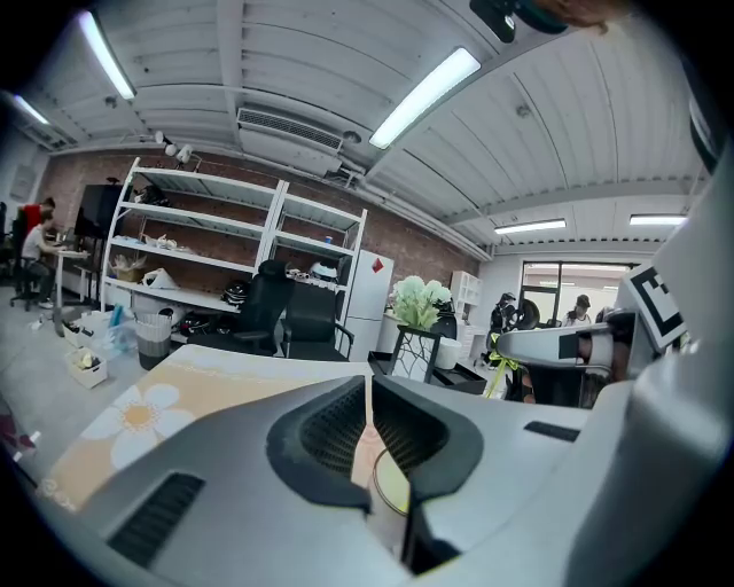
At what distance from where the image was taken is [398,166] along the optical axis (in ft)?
6.97

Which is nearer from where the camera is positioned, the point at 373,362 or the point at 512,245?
the point at 373,362

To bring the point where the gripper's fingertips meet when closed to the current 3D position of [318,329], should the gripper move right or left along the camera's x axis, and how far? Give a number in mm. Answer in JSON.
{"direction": "left", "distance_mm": 451}

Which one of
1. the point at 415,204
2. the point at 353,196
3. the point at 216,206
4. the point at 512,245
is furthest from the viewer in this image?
the point at 512,245

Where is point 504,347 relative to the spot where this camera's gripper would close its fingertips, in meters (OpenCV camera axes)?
(0.126, 0.001, 0.028)

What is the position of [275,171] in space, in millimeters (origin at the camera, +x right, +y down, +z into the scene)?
(-1292, -1729, 2003)

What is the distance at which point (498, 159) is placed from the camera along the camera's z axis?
146.2 cm

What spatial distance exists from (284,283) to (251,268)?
560 mm

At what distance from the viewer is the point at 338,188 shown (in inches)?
94.78

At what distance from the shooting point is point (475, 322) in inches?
157.75

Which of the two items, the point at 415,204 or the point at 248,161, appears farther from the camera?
the point at 415,204

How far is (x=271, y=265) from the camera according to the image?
129.2 cm

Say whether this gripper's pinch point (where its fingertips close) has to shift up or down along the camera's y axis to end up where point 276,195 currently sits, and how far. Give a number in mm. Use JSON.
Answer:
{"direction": "up", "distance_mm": 1056}

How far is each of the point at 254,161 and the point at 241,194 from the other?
71.2cm

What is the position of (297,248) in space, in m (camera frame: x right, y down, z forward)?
(-0.923, -0.594, 2.187)

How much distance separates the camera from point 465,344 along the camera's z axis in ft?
10.41

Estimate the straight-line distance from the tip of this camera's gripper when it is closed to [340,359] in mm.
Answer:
1333

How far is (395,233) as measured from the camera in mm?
2959

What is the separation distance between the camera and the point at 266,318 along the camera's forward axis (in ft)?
3.88

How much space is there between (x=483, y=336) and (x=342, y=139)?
4.72 meters

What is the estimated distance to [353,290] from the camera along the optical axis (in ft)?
6.72

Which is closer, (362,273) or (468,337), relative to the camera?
(362,273)

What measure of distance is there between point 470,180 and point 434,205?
0.96m

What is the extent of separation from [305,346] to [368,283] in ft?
3.55

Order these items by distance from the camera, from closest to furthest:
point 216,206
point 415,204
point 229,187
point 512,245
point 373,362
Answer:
1. point 373,362
2. point 229,187
3. point 216,206
4. point 415,204
5. point 512,245

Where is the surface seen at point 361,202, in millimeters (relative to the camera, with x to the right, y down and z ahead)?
(-79, -1474, 2634)

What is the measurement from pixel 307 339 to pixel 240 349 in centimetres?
58.7
